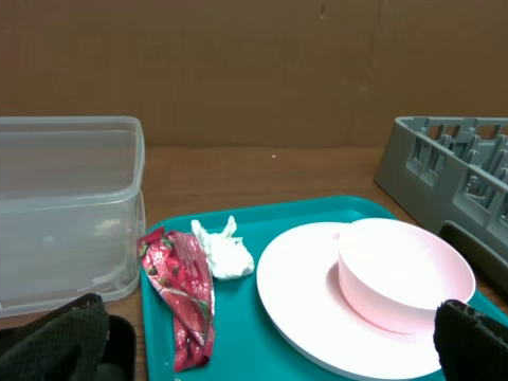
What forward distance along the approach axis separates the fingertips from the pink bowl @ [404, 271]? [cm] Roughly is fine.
21cm

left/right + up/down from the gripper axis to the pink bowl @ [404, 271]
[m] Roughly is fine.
Right 0.14m, then down 0.16m

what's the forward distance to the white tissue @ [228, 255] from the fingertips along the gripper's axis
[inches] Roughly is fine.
8in

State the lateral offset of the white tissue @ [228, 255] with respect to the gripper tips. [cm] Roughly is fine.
Left 4cm

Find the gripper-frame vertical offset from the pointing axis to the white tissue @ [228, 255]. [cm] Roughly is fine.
Down 12cm

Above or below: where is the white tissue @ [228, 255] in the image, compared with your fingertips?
Above

